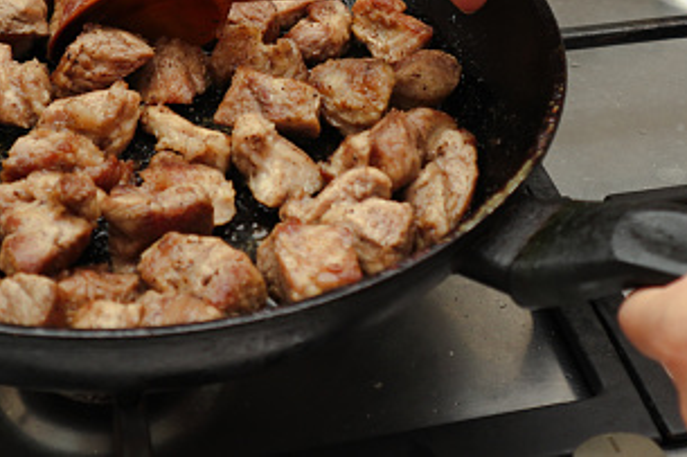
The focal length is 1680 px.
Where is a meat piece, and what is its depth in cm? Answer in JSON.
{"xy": [203, 271], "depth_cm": 63.4}
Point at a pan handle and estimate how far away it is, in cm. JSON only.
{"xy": [625, 251], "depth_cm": 54.5}
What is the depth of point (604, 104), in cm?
79.5
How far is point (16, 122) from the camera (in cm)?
72.2
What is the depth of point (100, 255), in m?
0.679
